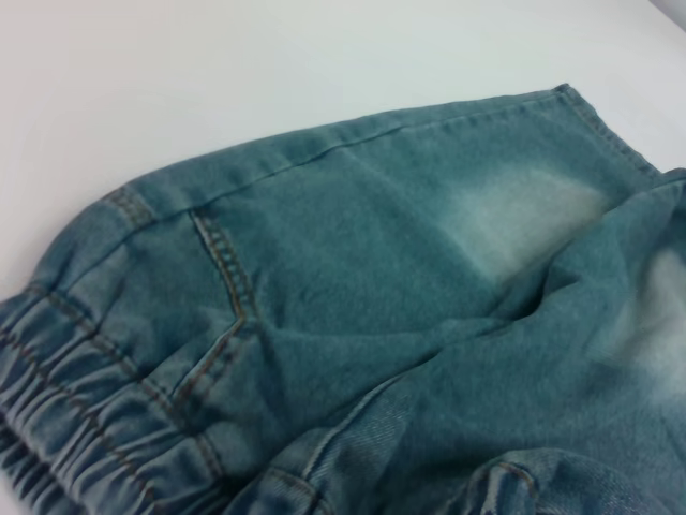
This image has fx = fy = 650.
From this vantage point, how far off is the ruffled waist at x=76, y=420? 224 mm
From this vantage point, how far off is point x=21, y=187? 278 mm
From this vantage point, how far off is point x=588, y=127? 523 mm
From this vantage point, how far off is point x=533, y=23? 618 mm
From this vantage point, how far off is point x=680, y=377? 344 mm
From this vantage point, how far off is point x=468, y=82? 496 mm
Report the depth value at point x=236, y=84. 379 mm
